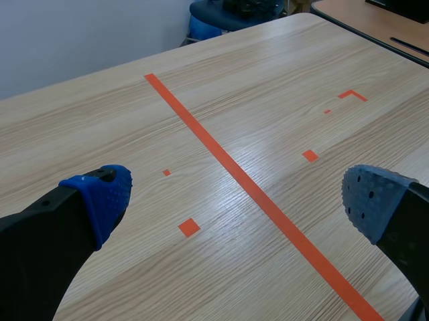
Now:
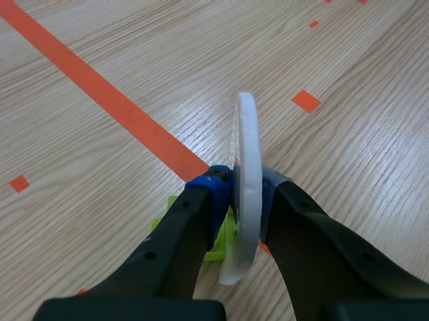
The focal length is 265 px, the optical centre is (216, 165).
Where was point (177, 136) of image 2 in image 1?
[238, 163]
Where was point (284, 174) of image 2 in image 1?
[289, 190]
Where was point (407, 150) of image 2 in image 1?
hidden
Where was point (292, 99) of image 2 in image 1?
[302, 154]
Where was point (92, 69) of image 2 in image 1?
[200, 124]
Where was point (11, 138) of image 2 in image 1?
[163, 152]
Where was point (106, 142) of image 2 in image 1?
[204, 161]
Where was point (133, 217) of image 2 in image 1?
[214, 194]
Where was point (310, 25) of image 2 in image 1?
[325, 112]
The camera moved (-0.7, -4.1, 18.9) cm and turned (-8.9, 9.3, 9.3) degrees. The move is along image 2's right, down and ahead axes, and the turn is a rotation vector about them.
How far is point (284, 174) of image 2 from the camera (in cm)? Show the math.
Match in image 1: (289, 190)
Lens distortion: small
With the camera's turn undone = (289, 190) rotated by (8.9, -9.3, -9.3) degrees = (244, 140)
Parallax in x = 244 - 284 = -40 px
Pixels from centre = 244 - 216 = 28 px
Depth = (focal length * move right - pixels from centre * move ahead) / parallax = (265 * (-0.7) - 28 * 18.9) / (-40) = (-185.5 - 529.2) / (-40) = -714.7 / (-40) = 17.9 cm
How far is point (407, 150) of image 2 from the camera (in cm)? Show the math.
Match in image 1: hidden, so can't triangulate
Depth by eye ≈ 20.3 cm
